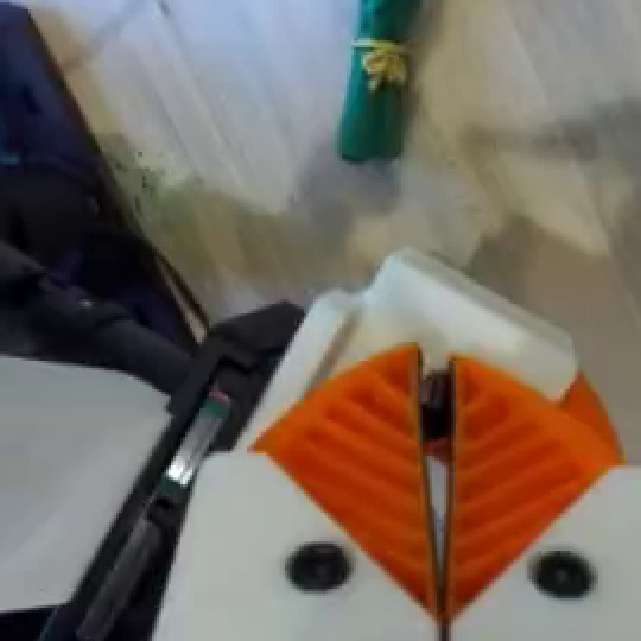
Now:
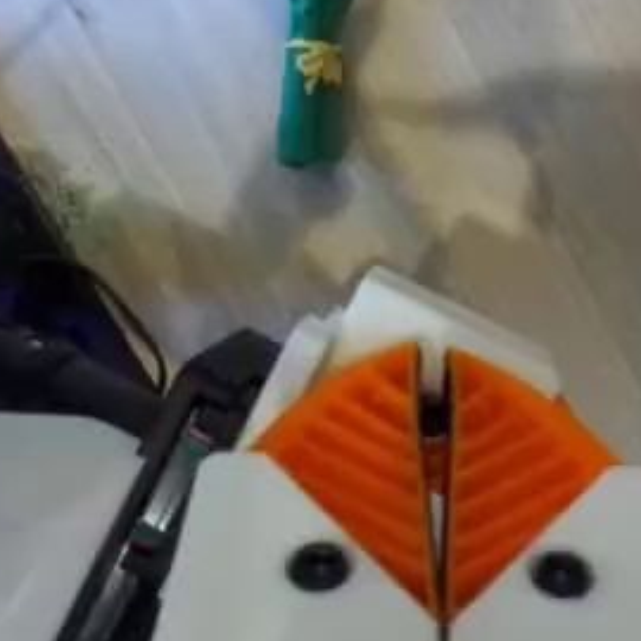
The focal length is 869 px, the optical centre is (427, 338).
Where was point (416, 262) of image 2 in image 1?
[467, 259]
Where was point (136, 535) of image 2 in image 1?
[161, 488]
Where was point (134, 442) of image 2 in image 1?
[163, 398]
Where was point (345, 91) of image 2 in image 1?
[407, 91]
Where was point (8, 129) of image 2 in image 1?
[91, 114]
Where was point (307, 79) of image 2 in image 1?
[371, 78]
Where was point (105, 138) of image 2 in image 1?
[179, 126]
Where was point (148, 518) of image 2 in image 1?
[172, 473]
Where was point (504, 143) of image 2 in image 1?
[561, 150]
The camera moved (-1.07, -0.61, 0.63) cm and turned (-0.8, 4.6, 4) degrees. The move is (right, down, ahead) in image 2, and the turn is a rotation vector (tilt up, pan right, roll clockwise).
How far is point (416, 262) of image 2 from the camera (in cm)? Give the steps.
Match in image 1: (467, 259)
Lens distortion: small
Corrected for the turn = (467, 259) rotated by (0.8, -4.6, -4) degrees = (391, 247)
Shift in x = 391 − 416 = -25 px
Pixels from centre = 391 − 427 = -36 px
Depth = (focal length × move right − pixels from centre × move ahead) ÷ shift = (869 × (-1.07) − (-36) × 0.63) ÷ (-25) = (-929.83 − (-22.68)) ÷ (-25) = -907.15 ÷ (-25) = 36.3 cm
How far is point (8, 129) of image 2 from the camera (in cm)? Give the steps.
Match in image 1: (91, 114)
Lens distortion: small
Corrected for the turn = (91, 114) rotated by (0.8, -4.6, -4) degrees = (-9, 120)
Shift in x = -9 − 8 = -17 px
Pixels from centre = -9 − 427 = -436 px
Depth = (focal length × move right − pixels from centre × move ahead) ÷ shift = (869 × (-1.07) − (-436) × 0.63) ÷ (-17) = (-929.83 − (-274.68)) ÷ (-17) = -655.15 ÷ (-17) = 38.5 cm
